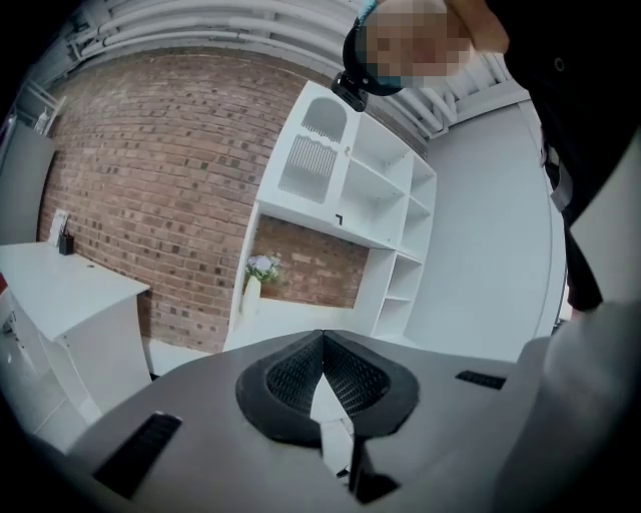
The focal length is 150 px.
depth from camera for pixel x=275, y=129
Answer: 73.7cm
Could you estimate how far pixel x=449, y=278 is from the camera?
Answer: 95.2cm
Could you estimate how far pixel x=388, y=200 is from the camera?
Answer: 86.5cm
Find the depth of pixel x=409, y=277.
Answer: 92.4cm
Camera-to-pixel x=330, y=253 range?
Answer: 94.8cm
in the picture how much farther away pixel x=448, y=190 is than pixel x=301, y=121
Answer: 55.7cm
